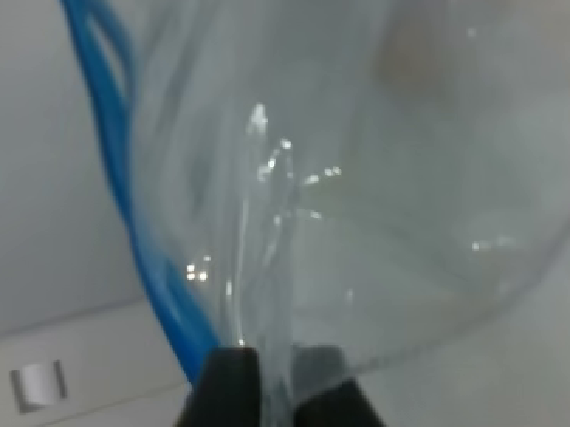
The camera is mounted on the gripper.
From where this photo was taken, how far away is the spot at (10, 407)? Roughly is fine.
From where the picture was taken, the spot at (10, 407) is about 1172 mm away.
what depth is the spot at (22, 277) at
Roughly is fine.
The spot at (22, 277) has a depth from the camera of 759 mm.
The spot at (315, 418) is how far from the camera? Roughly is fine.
The distance between the lens and the spot at (315, 418) is 99 mm.
